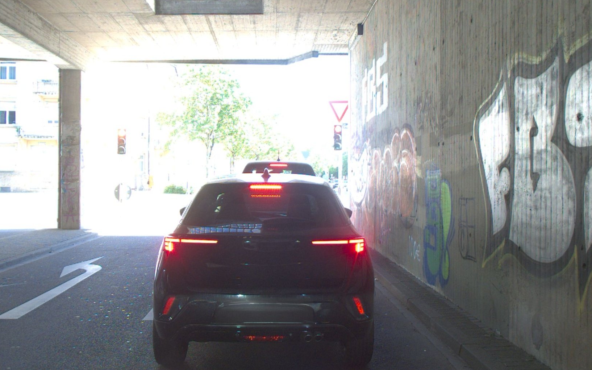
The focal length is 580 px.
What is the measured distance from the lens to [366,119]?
43.4ft

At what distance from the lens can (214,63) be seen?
17.5m

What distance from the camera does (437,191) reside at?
25.4 feet

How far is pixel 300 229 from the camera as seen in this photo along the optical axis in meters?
4.39

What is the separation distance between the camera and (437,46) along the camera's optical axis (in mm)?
7697

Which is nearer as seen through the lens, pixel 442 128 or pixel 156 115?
pixel 442 128

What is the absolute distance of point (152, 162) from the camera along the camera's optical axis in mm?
60865

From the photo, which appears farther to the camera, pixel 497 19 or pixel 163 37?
pixel 163 37

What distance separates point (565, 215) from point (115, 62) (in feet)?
50.5

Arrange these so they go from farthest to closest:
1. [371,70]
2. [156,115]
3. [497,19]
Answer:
[156,115] → [371,70] → [497,19]

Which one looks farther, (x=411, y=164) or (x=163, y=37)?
(x=163, y=37)

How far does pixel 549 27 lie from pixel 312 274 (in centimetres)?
265

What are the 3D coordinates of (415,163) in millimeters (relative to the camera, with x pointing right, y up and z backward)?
(1815, 306, -8894)

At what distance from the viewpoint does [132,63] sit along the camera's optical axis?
1737cm

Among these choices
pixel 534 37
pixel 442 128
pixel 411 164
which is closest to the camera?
pixel 534 37

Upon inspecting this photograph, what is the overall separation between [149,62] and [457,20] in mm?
12304

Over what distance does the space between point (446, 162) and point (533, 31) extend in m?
2.52

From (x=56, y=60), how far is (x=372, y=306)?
473 inches

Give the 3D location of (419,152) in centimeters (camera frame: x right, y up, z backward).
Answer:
(181, 46, -856)

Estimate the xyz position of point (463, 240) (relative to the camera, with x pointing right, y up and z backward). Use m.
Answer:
(1.92, -0.60, -6.71)

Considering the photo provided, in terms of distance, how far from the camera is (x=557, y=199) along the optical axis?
178 inches

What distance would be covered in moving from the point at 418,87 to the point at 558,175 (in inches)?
173

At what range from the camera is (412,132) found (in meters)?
9.06
